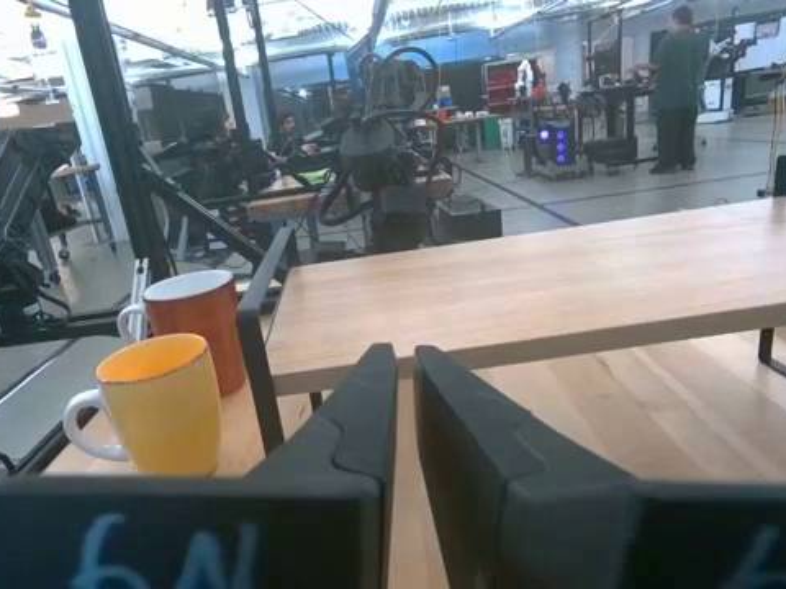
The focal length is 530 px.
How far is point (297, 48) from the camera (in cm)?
370.0
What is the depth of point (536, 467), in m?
0.06
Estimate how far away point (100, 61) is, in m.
0.69
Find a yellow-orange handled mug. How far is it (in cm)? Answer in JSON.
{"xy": [156, 395], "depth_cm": 38.1}
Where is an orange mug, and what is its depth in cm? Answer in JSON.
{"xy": [189, 305], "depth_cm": 50.8}
